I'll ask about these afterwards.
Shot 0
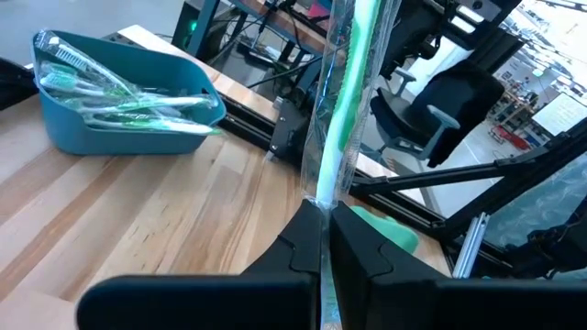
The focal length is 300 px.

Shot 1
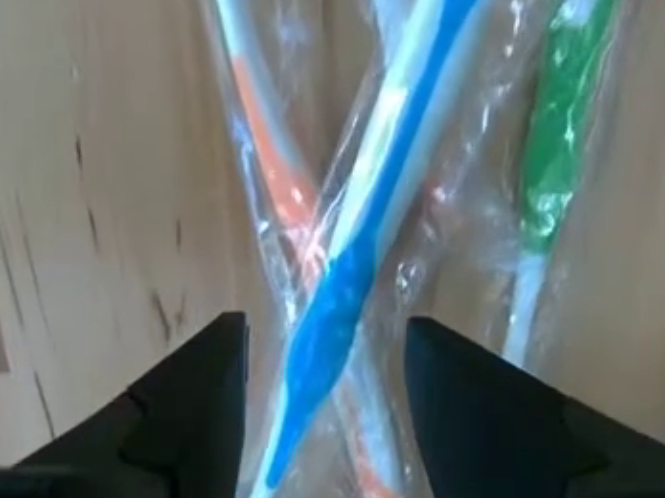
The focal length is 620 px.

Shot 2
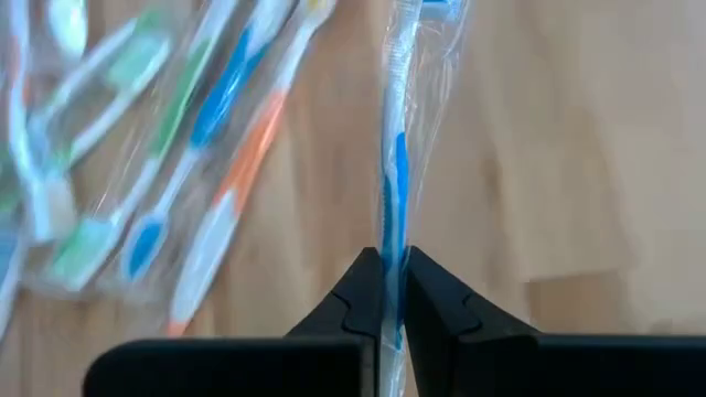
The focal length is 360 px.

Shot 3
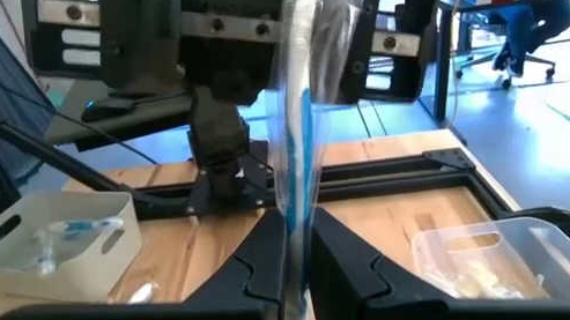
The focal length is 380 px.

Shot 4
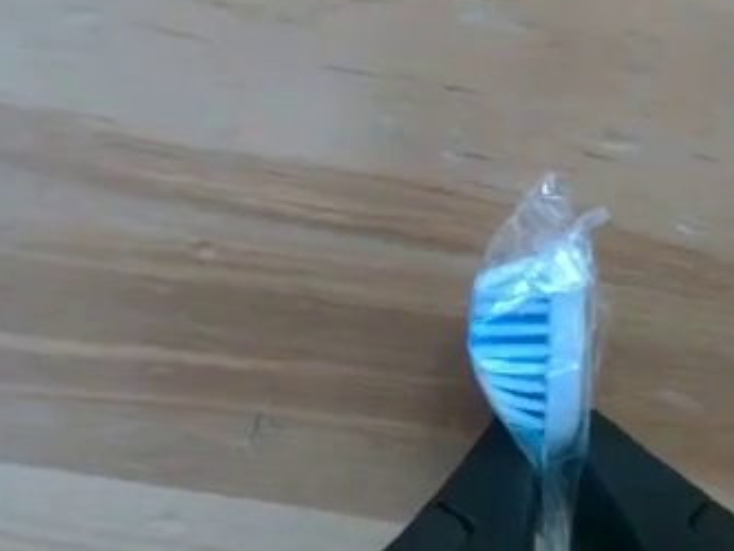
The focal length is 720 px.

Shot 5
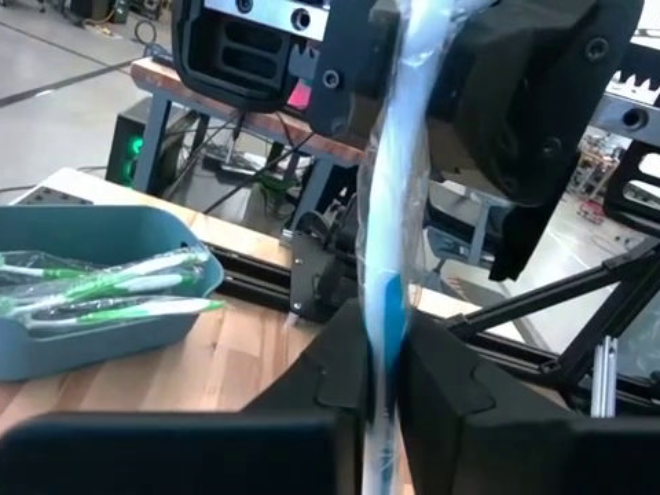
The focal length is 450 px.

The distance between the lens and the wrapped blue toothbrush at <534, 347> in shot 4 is 8.7 cm.
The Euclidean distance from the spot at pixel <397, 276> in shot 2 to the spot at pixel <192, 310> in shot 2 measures 10.8 cm.
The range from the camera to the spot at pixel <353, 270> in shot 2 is 8.7 cm.
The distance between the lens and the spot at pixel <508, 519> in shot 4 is 6.7 cm.
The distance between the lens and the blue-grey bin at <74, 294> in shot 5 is 38.3 cm.
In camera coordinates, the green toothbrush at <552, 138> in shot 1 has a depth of 14.3 cm.
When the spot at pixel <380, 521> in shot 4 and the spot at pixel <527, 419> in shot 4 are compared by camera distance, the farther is the spot at pixel <380, 521> in shot 4.
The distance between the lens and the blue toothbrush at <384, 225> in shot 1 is 12.7 cm.
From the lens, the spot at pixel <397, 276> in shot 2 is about 9.3 cm away.
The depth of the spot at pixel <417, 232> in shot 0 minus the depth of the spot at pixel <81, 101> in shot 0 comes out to 27.2 cm.
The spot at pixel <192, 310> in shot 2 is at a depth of 15.5 cm.
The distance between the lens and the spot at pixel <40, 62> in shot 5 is 369.5 cm.
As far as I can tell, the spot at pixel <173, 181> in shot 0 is 38.5 cm from the camera.
